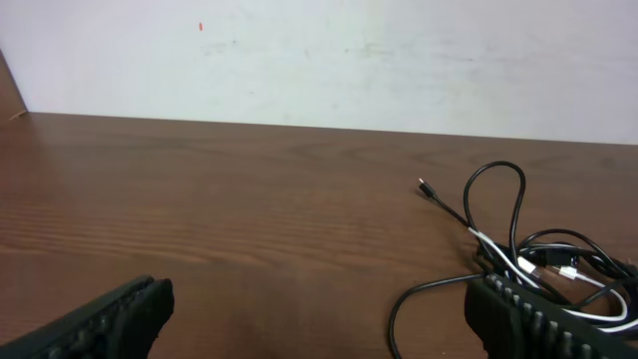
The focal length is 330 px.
(1) Determine the axial distance between the fingertips and the wooden side board at (271, 213). Report lengths in centimetres. Number only.
Solution: 25.9
(2) Operator question: is the wooden side board at (271, 213) on the right of the gripper?
Solution: No
